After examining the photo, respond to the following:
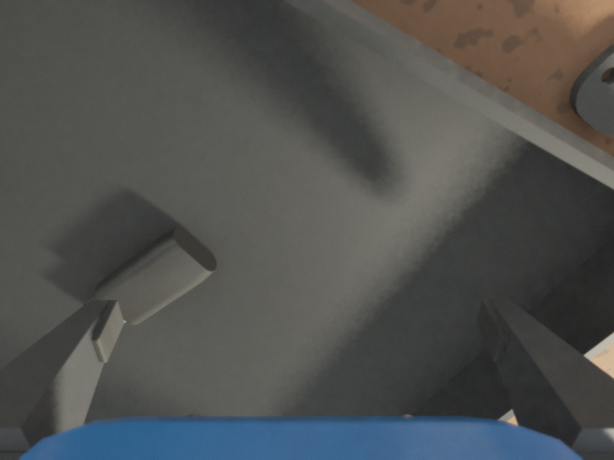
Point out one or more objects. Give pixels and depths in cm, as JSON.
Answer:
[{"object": "USB stick", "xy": [157, 275], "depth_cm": 13.3}, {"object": "tray", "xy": [271, 180], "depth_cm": 12.6}]

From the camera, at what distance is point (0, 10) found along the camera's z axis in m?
0.102

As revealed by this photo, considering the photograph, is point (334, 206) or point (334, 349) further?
point (334, 349)

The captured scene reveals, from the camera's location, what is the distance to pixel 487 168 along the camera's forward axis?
0.123 meters

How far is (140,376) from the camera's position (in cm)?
17.4

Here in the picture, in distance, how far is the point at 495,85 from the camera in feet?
0.375

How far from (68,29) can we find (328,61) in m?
0.060

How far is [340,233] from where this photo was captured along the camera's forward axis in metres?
0.136

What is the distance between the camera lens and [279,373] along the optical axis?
172mm

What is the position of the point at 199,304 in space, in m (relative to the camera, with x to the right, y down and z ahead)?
(-0.036, 0.025, 0.152)

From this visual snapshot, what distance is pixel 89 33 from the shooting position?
10.4 centimetres

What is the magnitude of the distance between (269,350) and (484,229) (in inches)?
3.30

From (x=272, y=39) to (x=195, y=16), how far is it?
18mm

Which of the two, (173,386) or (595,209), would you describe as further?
(173,386)

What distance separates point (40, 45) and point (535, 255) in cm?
14.5

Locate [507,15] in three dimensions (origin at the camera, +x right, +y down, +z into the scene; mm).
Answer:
(46, -49, 105)

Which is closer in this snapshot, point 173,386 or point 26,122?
point 26,122

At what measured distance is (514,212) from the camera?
13.1 cm
